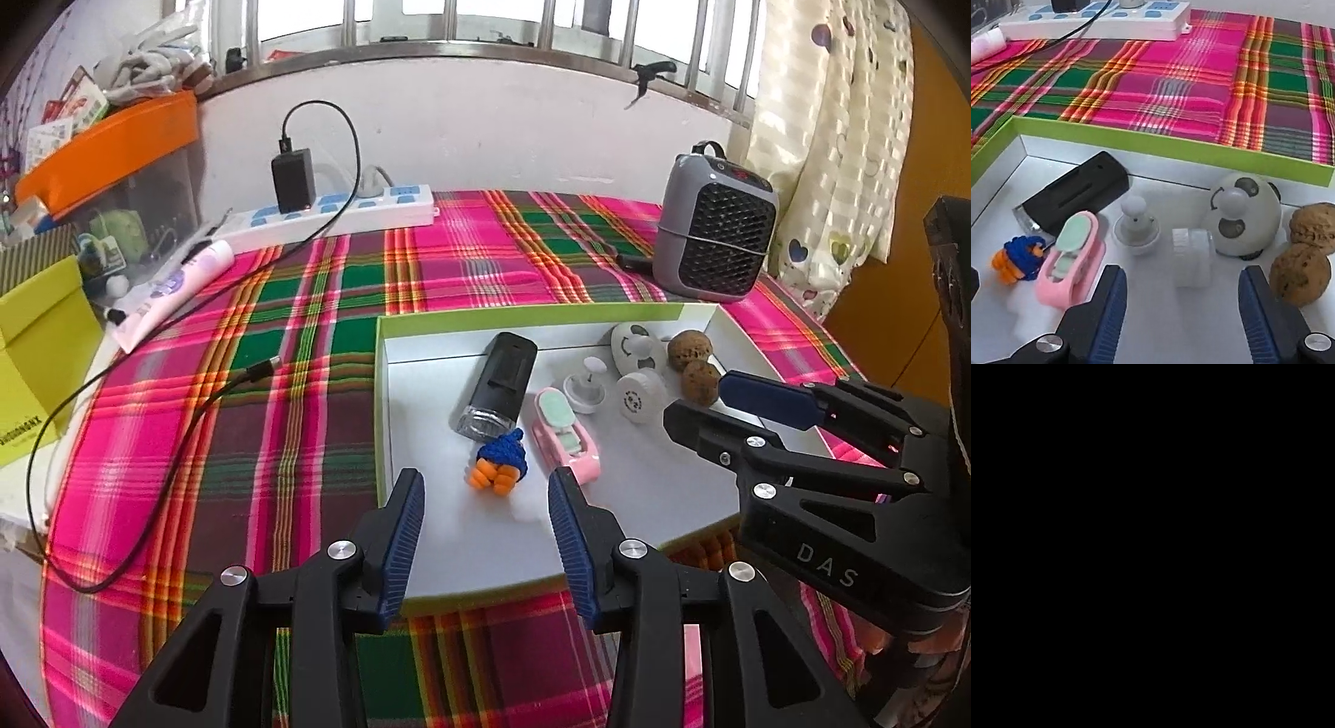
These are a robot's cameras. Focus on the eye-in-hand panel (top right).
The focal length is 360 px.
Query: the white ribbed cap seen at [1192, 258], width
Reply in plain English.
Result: For the white ribbed cap seen at [1192, 258], the width is 0.6 inches.
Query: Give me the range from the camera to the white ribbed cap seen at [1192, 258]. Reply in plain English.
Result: The scene depth at the white ribbed cap seen at [1192, 258] is 5.9 inches.
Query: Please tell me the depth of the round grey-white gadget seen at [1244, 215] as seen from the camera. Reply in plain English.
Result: The round grey-white gadget seen at [1244, 215] has a depth from the camera of 6.8 inches.
